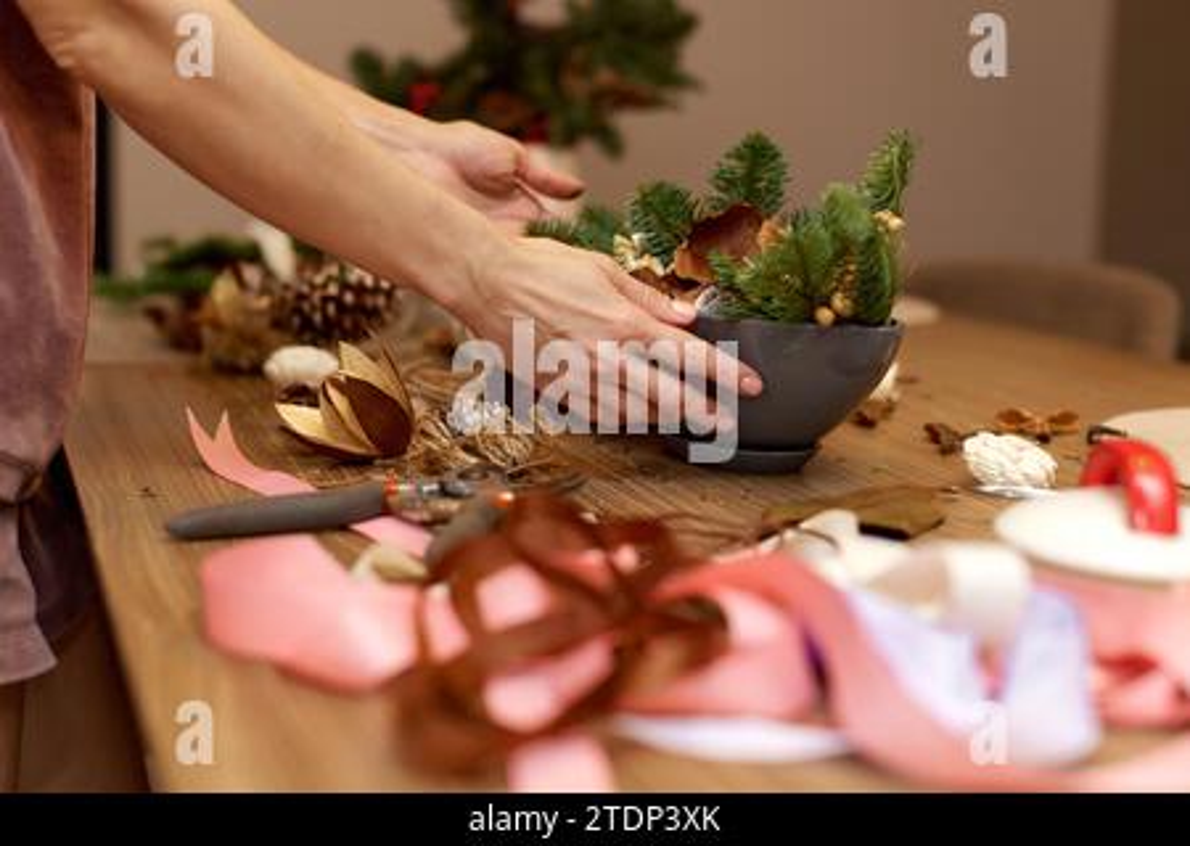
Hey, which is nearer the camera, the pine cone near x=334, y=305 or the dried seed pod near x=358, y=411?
the dried seed pod

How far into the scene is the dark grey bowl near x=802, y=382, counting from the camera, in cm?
149.7 cm

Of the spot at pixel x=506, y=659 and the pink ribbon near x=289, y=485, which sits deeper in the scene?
the pink ribbon near x=289, y=485

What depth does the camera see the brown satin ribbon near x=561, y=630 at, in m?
1.170 m

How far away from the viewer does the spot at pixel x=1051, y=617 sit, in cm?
117.8 cm

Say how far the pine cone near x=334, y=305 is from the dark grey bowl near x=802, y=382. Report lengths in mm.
592 mm

